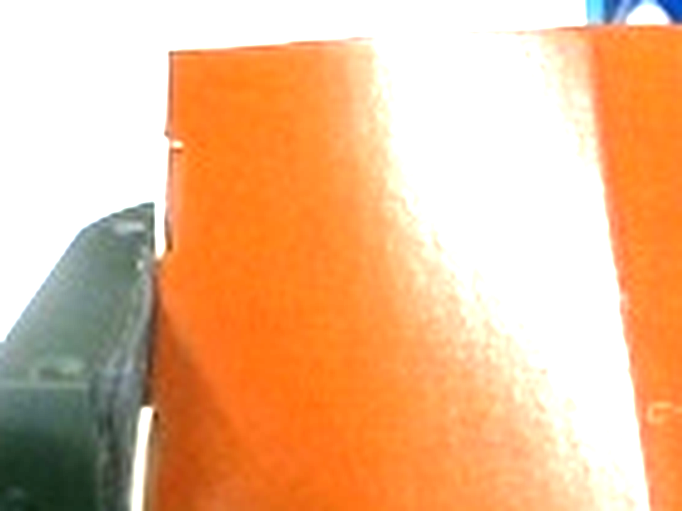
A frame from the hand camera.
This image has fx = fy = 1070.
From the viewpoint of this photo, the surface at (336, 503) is 8.2cm away.
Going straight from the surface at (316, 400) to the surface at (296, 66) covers 3.5cm.
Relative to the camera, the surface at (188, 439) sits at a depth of 8.5cm.
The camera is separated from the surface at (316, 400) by 8.6cm.
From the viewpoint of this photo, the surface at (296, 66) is 10.4cm away.
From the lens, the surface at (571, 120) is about 9.6cm away.
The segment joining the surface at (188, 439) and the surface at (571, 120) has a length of 4.4cm.
